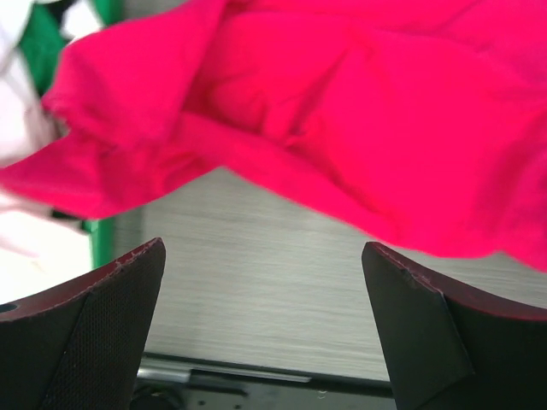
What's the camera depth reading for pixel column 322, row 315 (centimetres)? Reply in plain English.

I'd estimate 37 centimetres.

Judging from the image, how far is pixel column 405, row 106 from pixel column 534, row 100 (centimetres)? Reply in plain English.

14 centimetres

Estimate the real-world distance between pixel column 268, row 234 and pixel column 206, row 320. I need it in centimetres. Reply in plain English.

~12 centimetres

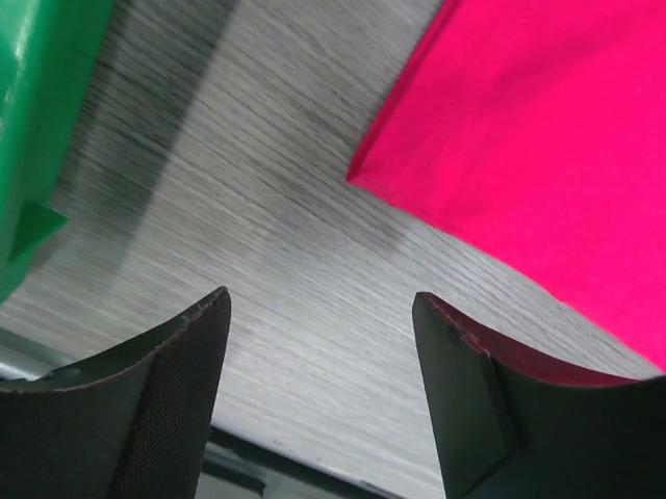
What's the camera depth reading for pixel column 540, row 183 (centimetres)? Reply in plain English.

I'd estimate 15 centimetres.

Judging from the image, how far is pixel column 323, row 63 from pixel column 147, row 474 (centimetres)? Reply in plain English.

12 centimetres

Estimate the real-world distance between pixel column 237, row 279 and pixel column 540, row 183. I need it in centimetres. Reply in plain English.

~13 centimetres

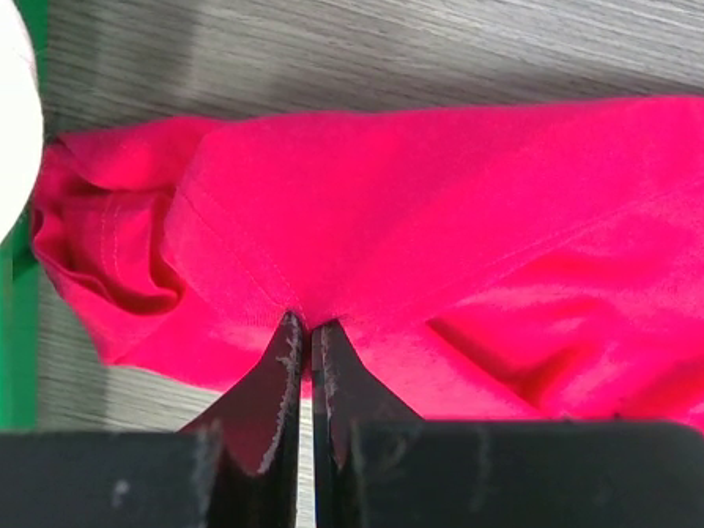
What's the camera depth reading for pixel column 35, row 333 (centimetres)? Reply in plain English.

I'd estimate 25 centimetres.

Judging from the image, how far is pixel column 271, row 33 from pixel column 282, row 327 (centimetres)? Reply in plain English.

13 centimetres

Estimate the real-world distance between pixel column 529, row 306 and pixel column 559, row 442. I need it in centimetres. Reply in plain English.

~22 centimetres

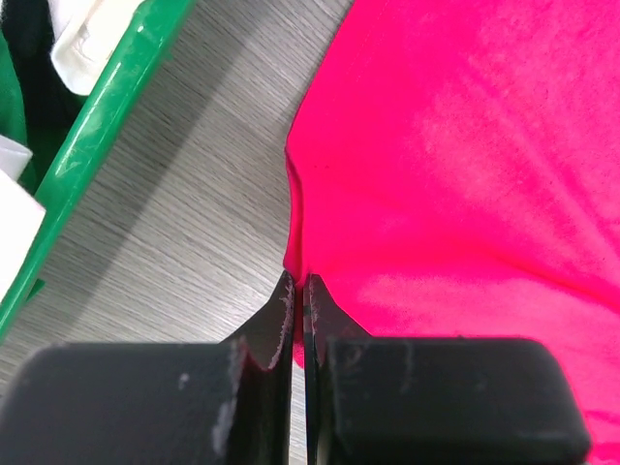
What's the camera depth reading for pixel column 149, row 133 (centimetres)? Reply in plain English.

I'd estimate 18 centimetres.

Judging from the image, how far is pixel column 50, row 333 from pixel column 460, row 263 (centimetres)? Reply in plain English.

23 centimetres

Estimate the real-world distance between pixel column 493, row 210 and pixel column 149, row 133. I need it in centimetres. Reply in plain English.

~19 centimetres

